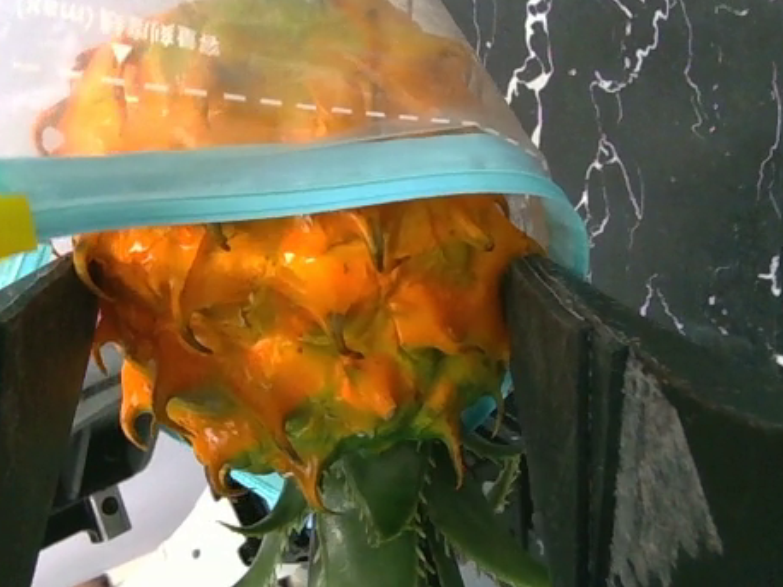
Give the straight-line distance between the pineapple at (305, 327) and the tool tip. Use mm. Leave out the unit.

19

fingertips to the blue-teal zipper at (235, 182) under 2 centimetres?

No

